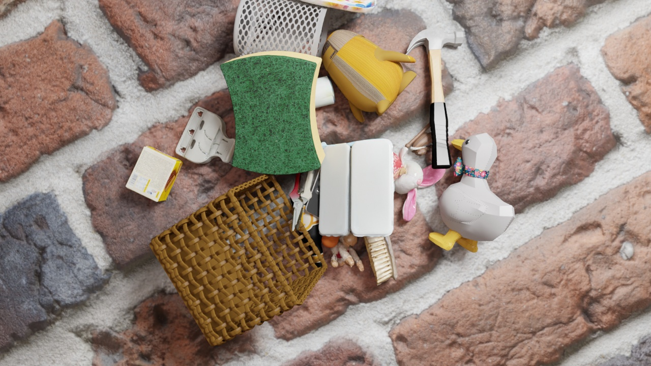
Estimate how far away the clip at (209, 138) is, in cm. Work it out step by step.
Edge pixels: (183, 130), (233, 153)
Real span across the line of sight ≈ 12.8 cm
Span in the image = √((233 - 183)² + (153 - 130)²) = 55 px
Focal length ≈ 470 px
Depth = focal length · real span / span in the image = 470 · 12.8 / 55 = 109.4 cm
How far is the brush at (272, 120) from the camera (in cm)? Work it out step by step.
Edge pixels: (273, 51), (273, 174)
Real span across the line of sight ≈ 26.2 cm
Span in the image = 174 - 51 = 123 px
Depth = focal length · real span / span in the image = 470 · 26.2 / 123 = 100.1 cm
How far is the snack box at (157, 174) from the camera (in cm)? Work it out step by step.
Edge pixels: (164, 153), (144, 196)
Real span across the line of sight ≈ 11.0 cm
Span in the image = √((164 - 144)² + (196 - 153)²) = 47 px
Depth = focal length · real span / span in the image = 470 · 11.0 / 47 = 110.0 cm
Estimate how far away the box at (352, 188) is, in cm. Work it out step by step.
Edge pixels: (359, 140), (359, 237)
Real span across the line of sight ≈ 20.9 cm
Span in the image = 237 - 140 = 97 px
Depth = focal length · real span / span in the image = 470 · 20.9 / 97 = 101.3 cm
